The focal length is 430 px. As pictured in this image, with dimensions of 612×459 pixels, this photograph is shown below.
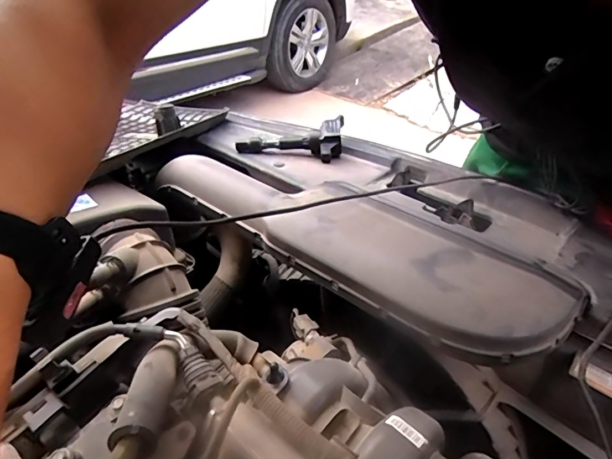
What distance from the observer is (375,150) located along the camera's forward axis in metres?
0.674

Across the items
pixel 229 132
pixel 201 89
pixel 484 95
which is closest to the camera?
pixel 484 95

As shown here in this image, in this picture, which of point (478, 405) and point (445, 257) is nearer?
point (445, 257)

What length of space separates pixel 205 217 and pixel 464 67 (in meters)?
0.511

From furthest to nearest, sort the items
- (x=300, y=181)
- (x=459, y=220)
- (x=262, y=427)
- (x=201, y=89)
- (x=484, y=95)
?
(x=201, y=89), (x=300, y=181), (x=459, y=220), (x=484, y=95), (x=262, y=427)

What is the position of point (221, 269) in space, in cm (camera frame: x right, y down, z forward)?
(-11.2, 5.3, 56.4)

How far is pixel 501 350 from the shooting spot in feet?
1.224

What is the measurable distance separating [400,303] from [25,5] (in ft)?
1.151

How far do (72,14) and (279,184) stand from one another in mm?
380

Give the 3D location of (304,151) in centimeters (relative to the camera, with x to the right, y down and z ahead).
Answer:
(-0.3, -12.4, 67.7)

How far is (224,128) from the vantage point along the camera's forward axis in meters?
0.764

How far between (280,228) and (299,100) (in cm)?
250.0

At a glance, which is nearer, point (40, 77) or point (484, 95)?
point (40, 77)

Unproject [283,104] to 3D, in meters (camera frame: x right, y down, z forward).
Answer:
(-0.149, -0.812, 2.764)

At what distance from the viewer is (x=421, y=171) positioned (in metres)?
0.642

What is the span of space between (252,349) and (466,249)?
9.65 inches

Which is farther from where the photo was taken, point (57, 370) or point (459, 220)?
point (459, 220)

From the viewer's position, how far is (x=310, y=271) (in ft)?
1.515

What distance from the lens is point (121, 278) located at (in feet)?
1.413

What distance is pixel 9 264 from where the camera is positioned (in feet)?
0.660

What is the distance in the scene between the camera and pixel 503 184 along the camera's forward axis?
593mm

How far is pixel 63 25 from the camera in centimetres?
23.6

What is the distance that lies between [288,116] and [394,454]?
8.570ft
